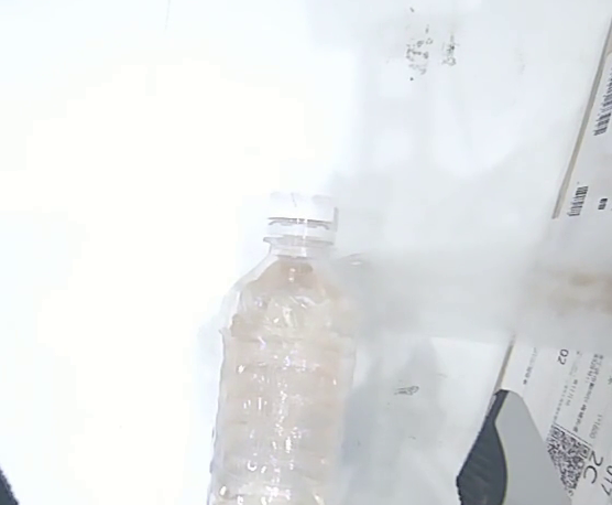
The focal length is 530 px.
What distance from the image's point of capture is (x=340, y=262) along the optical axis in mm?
283

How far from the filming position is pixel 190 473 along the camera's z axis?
11.04 inches

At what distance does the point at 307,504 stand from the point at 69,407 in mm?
145

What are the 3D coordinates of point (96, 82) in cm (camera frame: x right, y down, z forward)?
(-10.4, -8.5, 26.9)

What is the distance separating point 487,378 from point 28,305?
0.252 m

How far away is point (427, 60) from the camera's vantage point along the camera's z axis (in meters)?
0.281

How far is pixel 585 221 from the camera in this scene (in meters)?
0.258

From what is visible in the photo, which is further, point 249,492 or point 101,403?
point 101,403

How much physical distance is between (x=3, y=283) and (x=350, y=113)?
0.659 feet

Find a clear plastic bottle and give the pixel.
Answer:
(281, 401)

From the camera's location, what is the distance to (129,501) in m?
0.278

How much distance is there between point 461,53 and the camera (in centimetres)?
28.2

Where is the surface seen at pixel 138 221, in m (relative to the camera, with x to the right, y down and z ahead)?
(-0.087, -0.017, 0.273)

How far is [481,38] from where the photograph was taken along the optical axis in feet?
0.925

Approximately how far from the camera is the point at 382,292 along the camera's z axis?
0.932 feet

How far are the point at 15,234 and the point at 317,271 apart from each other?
16.3 cm

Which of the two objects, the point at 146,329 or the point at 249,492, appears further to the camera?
the point at 146,329
